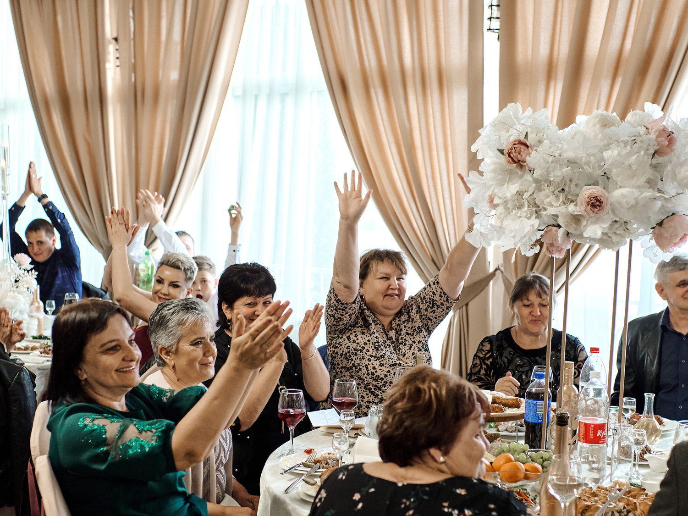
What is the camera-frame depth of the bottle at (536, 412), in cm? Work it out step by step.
Edge pixels: (536, 366), (533, 448)
Actual span across the view ≈ 24.4 cm
Apparent span = √((536 - 533)² + (448 - 366)²) = 82 px
Focal length ≈ 1140 px
Depth = focal length · actual span / apparent span = 1140 · 24.4 / 82 = 339.2 cm
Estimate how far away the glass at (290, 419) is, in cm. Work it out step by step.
Edge pixels: (291, 389), (291, 452)
Actual span across the view ≈ 19.8 cm
Apparent span = 452 - 389 = 63 px
Depth = focal length · actual span / apparent span = 1140 · 19.8 / 63 = 358.3 cm
